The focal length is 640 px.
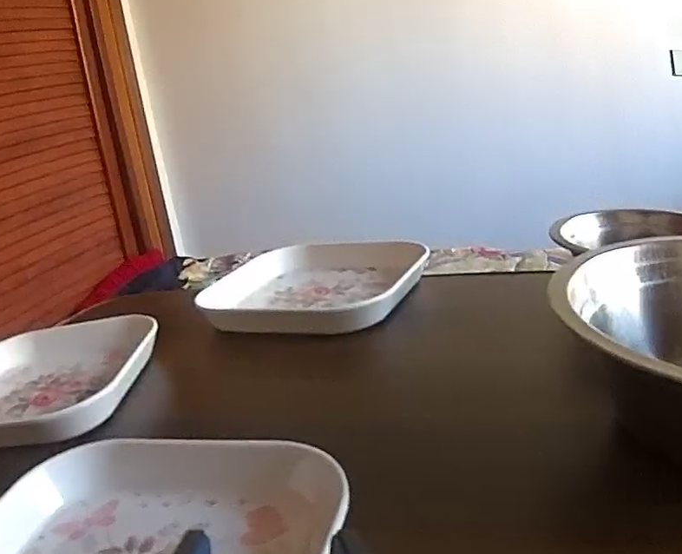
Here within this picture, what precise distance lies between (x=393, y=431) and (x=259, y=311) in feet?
0.485

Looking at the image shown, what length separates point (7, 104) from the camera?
100.4 cm

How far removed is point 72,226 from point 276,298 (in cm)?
85.9

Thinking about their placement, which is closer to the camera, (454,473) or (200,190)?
(454,473)

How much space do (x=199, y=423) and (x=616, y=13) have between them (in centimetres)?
195.8

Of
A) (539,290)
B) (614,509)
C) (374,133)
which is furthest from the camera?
(374,133)

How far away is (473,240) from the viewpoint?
2.112 metres

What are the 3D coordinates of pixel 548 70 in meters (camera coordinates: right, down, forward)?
(0.653, -0.667, 1.876)

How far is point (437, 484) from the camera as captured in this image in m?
0.227

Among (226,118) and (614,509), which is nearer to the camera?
(614,509)

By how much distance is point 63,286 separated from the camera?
1.119 meters

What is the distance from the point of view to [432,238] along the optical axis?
7.063 ft

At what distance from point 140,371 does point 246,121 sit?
6.433 feet

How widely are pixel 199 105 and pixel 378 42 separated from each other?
68.9 cm

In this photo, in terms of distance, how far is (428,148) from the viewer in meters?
2.066

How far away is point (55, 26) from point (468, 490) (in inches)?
49.00

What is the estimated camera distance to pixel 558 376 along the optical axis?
11.55 inches

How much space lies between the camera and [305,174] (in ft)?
7.258

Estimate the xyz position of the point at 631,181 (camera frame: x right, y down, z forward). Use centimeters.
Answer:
(92.7, -33.8, 189.6)

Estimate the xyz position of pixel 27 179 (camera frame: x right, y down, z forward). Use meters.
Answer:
(-0.554, -0.196, 1.047)

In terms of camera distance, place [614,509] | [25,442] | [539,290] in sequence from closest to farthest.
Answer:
1. [614,509]
2. [25,442]
3. [539,290]

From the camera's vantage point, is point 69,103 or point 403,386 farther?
point 69,103

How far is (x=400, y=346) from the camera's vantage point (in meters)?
0.348
